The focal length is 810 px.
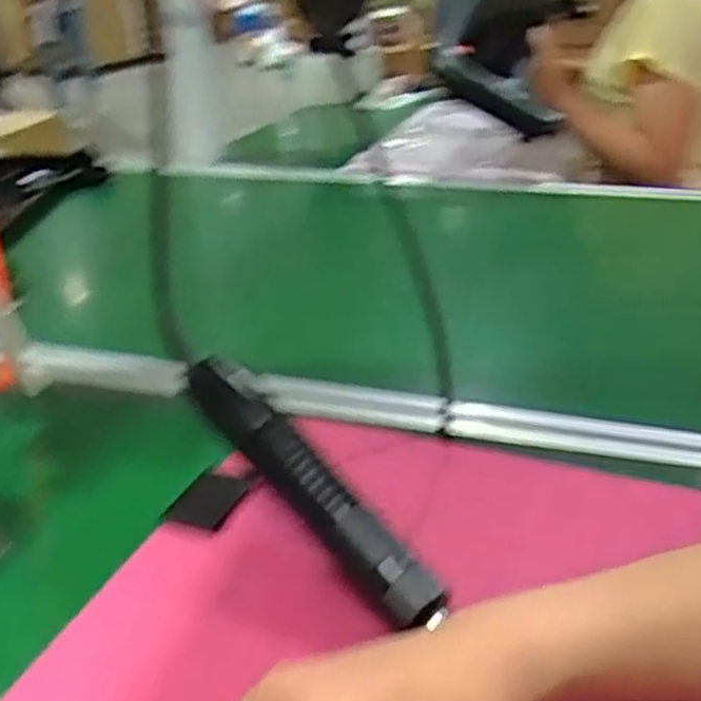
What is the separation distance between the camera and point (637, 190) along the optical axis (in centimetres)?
105.7

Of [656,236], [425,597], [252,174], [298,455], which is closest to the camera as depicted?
[425,597]

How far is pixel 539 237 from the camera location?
3.871 ft

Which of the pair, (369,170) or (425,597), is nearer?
(425,597)

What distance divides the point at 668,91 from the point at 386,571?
988 mm

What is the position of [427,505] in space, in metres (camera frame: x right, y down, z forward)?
(0.046, 0.092, 0.481)

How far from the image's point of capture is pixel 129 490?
1.682ft

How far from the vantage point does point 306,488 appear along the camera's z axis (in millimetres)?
431

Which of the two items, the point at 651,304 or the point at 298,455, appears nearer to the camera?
the point at 298,455

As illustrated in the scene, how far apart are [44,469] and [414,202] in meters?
0.736

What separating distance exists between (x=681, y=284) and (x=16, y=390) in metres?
0.942

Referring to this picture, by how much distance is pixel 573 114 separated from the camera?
4.107 ft

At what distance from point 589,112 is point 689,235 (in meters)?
0.260

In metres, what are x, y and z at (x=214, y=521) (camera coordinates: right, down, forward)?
(-0.079, 0.100, 0.476)

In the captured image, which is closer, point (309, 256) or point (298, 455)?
point (298, 455)

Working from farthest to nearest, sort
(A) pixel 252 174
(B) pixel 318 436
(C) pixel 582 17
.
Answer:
(C) pixel 582 17 → (A) pixel 252 174 → (B) pixel 318 436

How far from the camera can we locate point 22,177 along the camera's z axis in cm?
122.8

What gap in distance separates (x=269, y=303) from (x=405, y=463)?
1.112 metres

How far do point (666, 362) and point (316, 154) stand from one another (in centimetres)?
82.5

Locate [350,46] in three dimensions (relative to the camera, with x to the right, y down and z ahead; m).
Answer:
(0.000, -0.677, 1.795)

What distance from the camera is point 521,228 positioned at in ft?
3.849

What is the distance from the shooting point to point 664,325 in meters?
1.286

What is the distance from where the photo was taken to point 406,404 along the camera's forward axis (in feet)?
1.983
